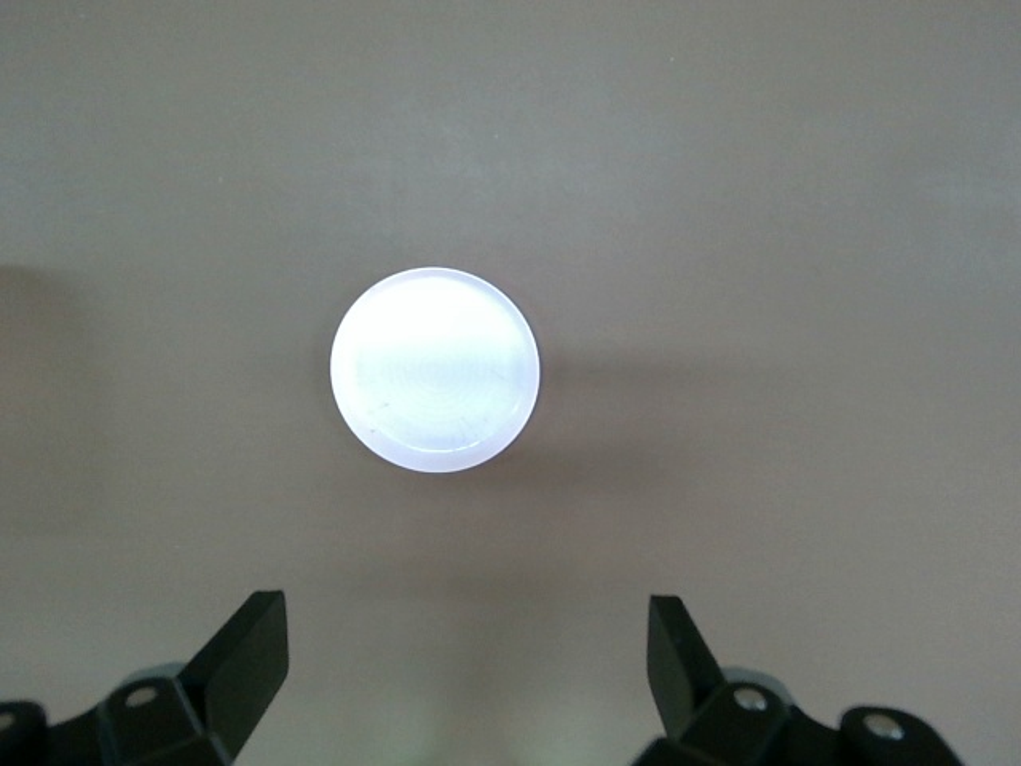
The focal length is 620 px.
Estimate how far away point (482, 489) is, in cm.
58.9
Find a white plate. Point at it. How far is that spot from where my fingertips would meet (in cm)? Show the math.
Where the fingertips would meet: at (473, 610), depth ≈ 16.4 cm
White plate: at (434, 359), depth ≈ 55.9 cm
Ahead = object depth - fingertip depth = 55.9 - 16.4 = 39.5 cm
Right of the fingertips ≈ -6.1 cm
Down from the fingertips ≈ -8.3 cm
Total distance = √(ahead² + right² + down²) = √(39.5² + (-6.1)² + (-8.3)²) = 40.8 cm
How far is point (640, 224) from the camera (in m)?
0.542
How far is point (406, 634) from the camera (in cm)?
62.0
